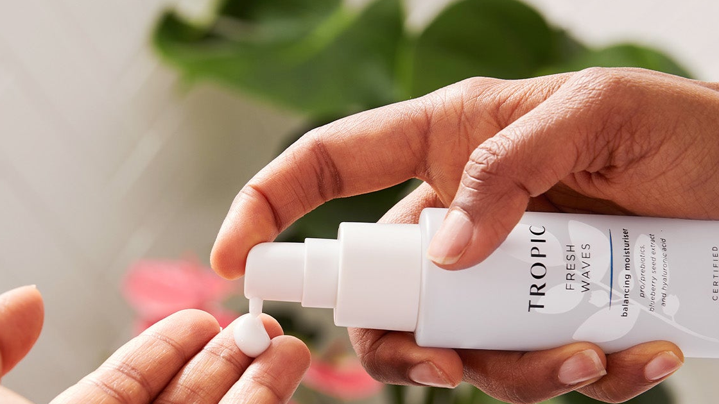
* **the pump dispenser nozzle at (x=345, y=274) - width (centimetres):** 3.0
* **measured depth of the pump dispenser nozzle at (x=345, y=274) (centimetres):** 36.8
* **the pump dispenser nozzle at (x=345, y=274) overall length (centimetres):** 5.0
